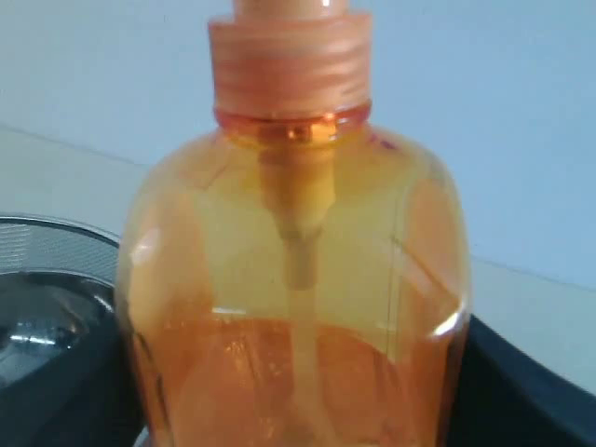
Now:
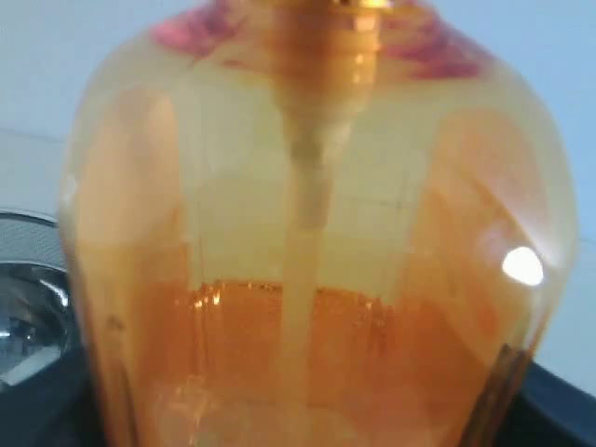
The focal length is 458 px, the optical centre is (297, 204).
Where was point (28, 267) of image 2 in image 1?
[76, 279]
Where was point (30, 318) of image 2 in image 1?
[74, 329]
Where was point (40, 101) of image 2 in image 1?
[89, 115]
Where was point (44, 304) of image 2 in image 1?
[90, 317]
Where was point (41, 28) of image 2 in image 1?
[98, 46]
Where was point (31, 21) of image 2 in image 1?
[89, 39]
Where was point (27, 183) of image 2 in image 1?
[70, 193]
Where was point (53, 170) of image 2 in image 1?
[95, 182]
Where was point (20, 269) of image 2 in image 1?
[68, 280]
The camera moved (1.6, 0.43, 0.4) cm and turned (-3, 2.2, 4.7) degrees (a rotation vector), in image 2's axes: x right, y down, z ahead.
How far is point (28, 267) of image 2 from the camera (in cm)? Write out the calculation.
Same point in image 1: (76, 279)
Lens distortion: small
With the camera's turn undone = (76, 279) rotated by (3, -2.2, -4.7) degrees = (62, 275)
Parallax in x = 62 - 28 = 34 px
Pixels from centre = 62 - 297 = -235 px
Depth = (focal length × move right - pixels from centre × move ahead) / parallax = (458 × 1.6 - (-235) × 0.4) / 34 = (732.8 - (-94)) / 34 = 826.8 / 34 = 24.3 cm
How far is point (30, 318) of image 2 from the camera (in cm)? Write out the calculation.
Same point in image 1: (74, 329)
Lens distortion: small
With the camera's turn undone = (74, 329) rotated by (3, -2.2, -4.7) degrees = (65, 324)
Parallax in x = 65 - 30 = 35 px
Pixels from centre = 65 - 297 = -232 px
Depth = (focal length × move right - pixels from centre × move ahead) / parallax = (458 × 1.6 - (-232) × 0.4) / 35 = (732.8 - (-92.8)) / 35 = 825.6 / 35 = 23.6 cm
